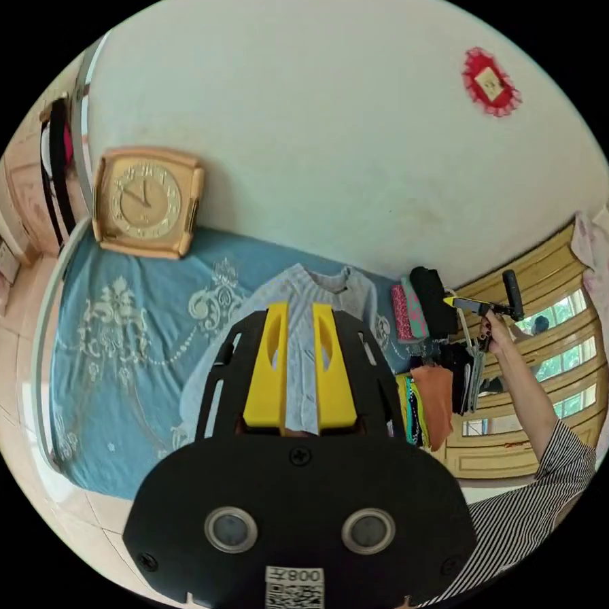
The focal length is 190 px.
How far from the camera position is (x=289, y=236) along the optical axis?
840 millimetres

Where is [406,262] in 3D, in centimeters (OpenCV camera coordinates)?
(65.6, -27.6, 111.1)

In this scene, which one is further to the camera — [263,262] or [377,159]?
[263,262]

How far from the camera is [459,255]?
1074mm

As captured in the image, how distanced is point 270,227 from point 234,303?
0.358 m

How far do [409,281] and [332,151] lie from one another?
0.894 meters

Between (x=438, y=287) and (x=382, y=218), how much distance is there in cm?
58.4

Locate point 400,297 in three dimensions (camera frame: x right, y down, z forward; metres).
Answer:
(0.603, -0.048, 1.110)

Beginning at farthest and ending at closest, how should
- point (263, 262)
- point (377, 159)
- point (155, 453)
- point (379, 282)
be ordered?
1. point (379, 282)
2. point (263, 262)
3. point (377, 159)
4. point (155, 453)

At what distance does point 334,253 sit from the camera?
988 mm

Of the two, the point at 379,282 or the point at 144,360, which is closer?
the point at 144,360

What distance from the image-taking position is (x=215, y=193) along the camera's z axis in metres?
0.563

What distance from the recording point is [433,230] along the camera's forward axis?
0.851 meters

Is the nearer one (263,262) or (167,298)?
(167,298)

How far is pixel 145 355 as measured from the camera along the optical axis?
44.5 cm

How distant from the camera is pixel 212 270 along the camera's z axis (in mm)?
665

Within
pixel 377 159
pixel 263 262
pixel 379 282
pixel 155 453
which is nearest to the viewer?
pixel 155 453

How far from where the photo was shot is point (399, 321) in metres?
1.090

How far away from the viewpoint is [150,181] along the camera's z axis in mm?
391

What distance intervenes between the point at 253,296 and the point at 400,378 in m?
0.849

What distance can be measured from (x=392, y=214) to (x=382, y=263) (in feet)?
1.290

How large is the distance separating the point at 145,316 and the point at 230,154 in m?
0.568

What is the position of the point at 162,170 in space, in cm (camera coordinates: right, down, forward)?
(-41.2, -39.9, 38.3)
